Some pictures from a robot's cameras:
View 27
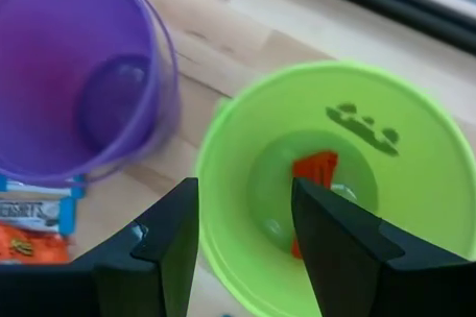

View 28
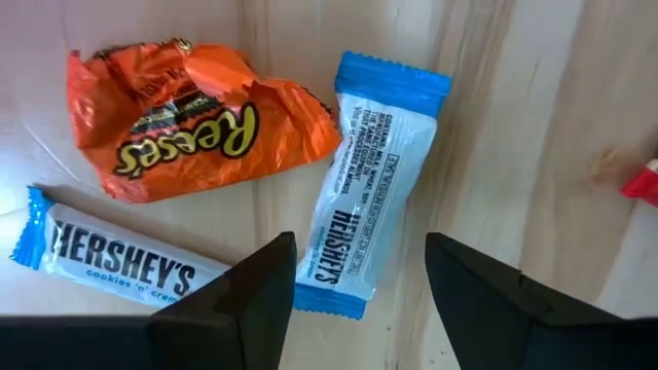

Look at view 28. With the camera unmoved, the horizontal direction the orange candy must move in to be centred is right.
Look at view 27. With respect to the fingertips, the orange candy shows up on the left side of the frame.
